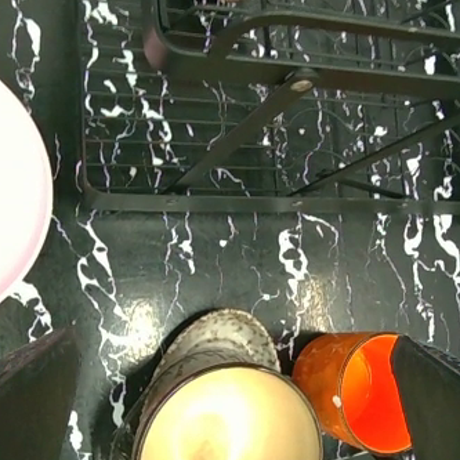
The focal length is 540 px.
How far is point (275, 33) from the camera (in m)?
0.473
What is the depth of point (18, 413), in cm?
10.6
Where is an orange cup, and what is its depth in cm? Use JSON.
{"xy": [372, 409], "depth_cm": 44.8}
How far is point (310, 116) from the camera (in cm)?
47.9
